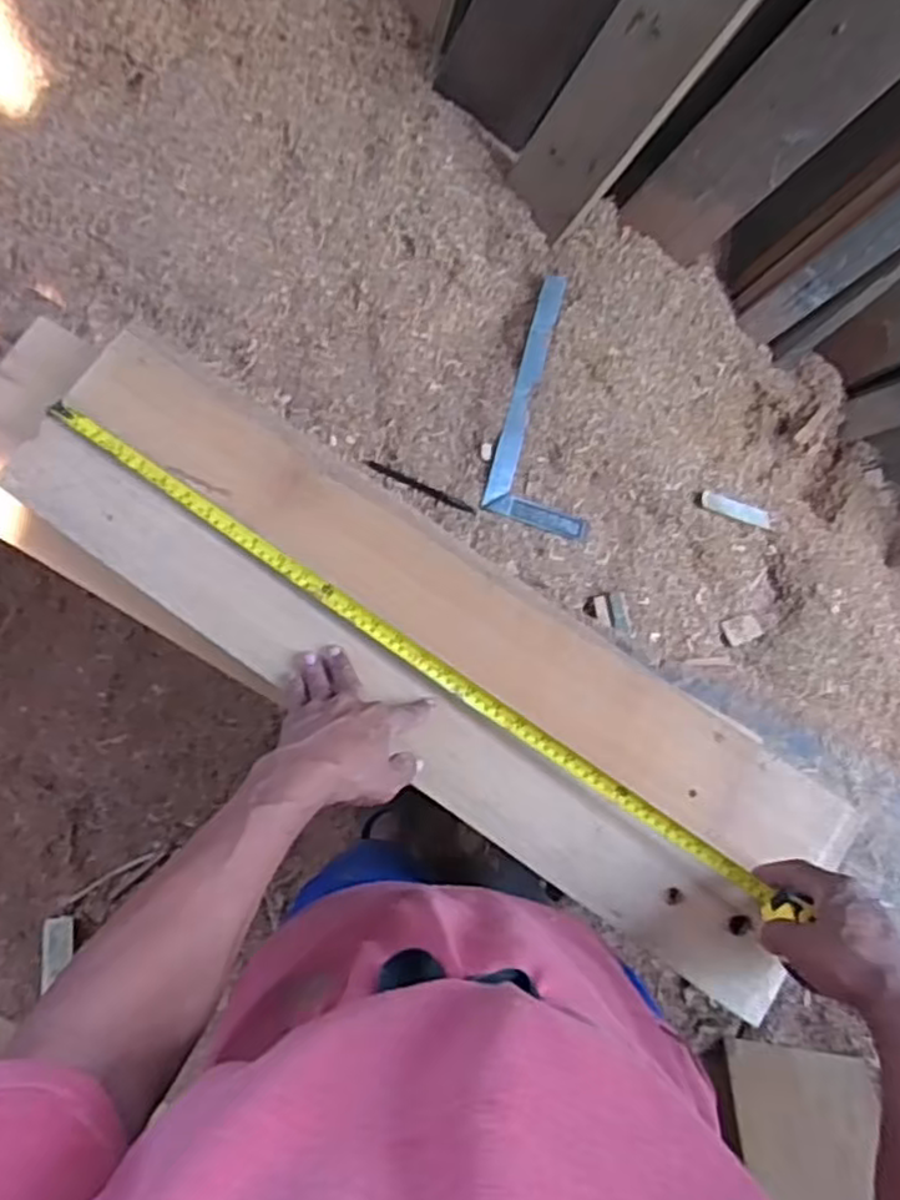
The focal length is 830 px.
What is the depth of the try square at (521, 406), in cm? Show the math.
Endpoints: (545, 276), (567, 539)
Real span ≈ 32.9 cm
Span in pixels = √((567 − 545)² + (539 − 276)²) = 264 px
Depth = focal length × real span ÷ span in pixels = 830 × 32.9 ÷ 264 = 103.4 cm
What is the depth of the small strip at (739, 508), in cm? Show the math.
Endpoints: (700, 497), (771, 524)
Real span ≈ 9.9 cm
Span in pixels = √((771 − 700)² + (524 − 497)²) = 76 px
Depth = focal length × real span ÷ span in pixels = 830 × 9.9 ÷ 76 = 108.1 cm
